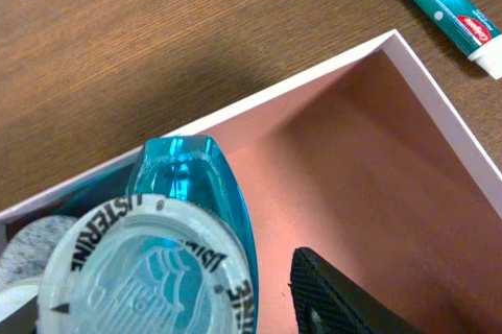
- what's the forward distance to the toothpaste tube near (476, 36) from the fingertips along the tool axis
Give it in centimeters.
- approx. 15.9 cm
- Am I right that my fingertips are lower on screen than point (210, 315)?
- no
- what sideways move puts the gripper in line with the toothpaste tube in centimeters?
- right by 17.9 cm
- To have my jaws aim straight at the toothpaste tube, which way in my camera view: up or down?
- up
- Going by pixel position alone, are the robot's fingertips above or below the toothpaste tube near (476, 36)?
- below
